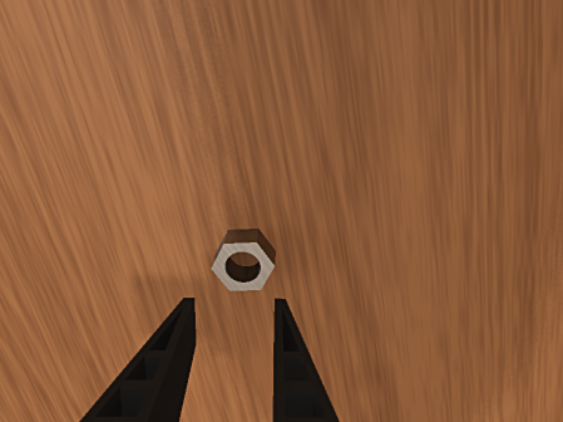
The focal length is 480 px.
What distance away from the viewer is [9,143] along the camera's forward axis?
161 mm

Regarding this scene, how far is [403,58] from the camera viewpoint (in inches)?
5.69

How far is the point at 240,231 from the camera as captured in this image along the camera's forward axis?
17.1 centimetres

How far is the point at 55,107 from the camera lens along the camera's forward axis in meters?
0.155

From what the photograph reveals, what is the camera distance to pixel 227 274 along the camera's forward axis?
0.169 meters

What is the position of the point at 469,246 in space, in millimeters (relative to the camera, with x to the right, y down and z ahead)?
(68, 13, 173)

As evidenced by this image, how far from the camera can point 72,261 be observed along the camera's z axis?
0.181 meters

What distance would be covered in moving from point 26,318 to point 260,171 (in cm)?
11.3

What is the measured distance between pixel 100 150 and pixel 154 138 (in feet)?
0.063

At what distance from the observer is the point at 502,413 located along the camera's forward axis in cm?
20.8

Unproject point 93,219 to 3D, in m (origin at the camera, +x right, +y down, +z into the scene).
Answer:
(-0.067, 0.003, 0.173)

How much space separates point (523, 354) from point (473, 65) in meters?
0.119

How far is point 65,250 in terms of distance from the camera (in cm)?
17.9
